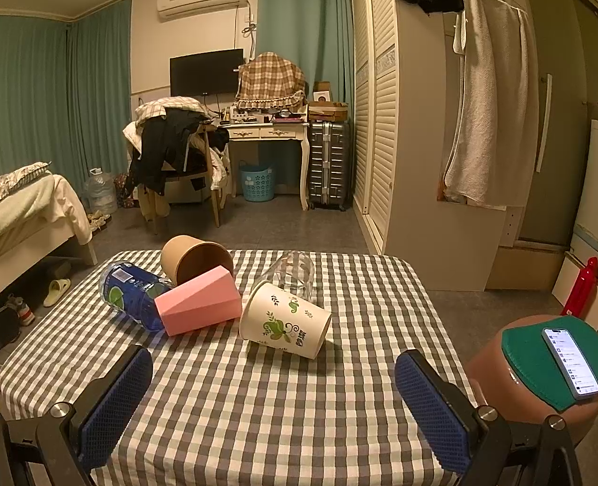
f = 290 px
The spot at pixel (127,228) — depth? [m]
2.02 m
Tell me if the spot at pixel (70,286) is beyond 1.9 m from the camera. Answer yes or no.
no
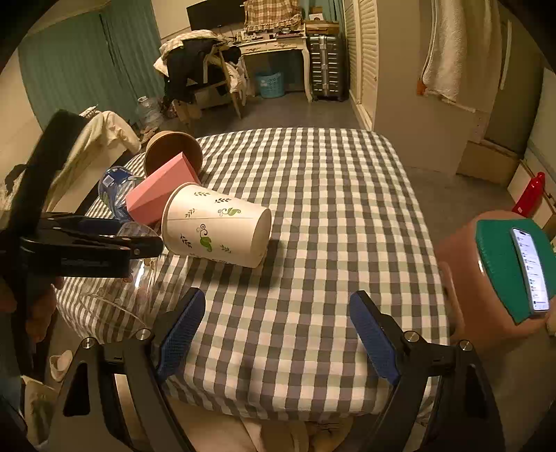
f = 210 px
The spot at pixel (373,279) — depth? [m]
0.17 m
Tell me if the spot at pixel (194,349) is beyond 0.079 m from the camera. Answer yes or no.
yes
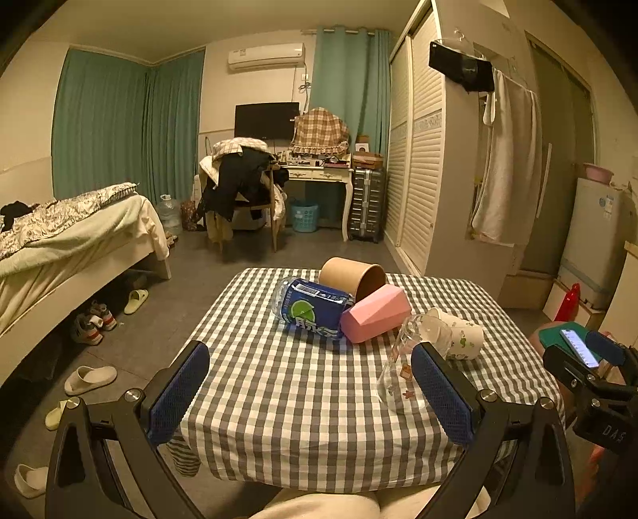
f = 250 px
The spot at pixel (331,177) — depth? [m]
2.13 m
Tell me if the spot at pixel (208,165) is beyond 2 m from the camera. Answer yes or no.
no
